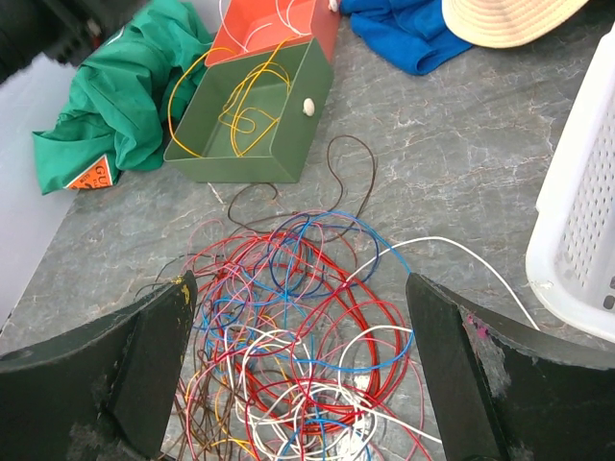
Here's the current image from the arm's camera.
Suppose the white basket @ (571, 252) gets flicked horizontally so it leaves the picture as soon as possible. Does it go right or left?
Right
To shove the white basket @ (571, 252) toward the middle of the image, which side of it do you press on, right or left?
Right
